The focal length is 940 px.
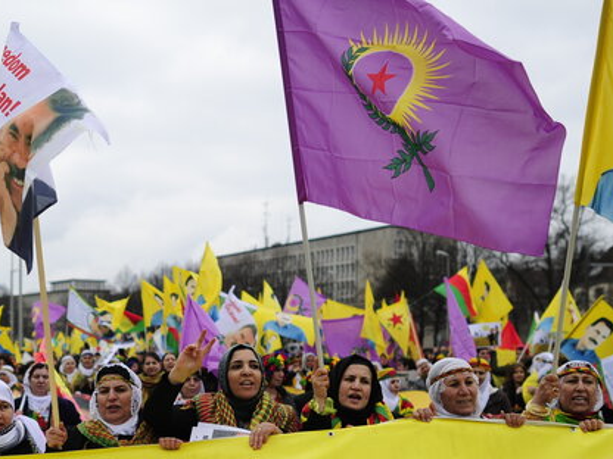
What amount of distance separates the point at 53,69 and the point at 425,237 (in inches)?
2457

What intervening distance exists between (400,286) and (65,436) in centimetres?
6128

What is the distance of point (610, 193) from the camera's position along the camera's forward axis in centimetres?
522

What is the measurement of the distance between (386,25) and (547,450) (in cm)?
279

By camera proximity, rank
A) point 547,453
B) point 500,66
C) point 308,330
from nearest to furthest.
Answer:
point 547,453 → point 500,66 → point 308,330

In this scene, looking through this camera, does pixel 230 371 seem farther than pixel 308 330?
No

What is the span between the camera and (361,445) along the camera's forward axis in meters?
4.43

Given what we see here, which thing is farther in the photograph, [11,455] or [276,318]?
[276,318]

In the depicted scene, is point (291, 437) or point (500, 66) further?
point (500, 66)

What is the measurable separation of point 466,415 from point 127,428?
1747mm

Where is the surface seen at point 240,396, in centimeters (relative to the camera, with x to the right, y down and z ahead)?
(-33, 85, 472)

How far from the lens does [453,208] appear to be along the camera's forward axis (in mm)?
5704

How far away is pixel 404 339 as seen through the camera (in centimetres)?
2018

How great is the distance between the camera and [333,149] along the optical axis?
5.80 metres

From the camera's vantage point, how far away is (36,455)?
4262 mm

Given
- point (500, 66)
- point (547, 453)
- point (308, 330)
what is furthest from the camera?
point (308, 330)

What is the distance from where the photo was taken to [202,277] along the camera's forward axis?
17.1 meters

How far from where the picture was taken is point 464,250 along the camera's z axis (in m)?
61.6

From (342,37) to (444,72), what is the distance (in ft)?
2.21

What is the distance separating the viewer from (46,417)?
342 inches

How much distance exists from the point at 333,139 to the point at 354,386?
5.27 feet

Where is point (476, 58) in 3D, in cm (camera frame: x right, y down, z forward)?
(103, -104, 571)

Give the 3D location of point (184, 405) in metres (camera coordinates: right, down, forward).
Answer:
(-0.61, 0.89, 4.71)
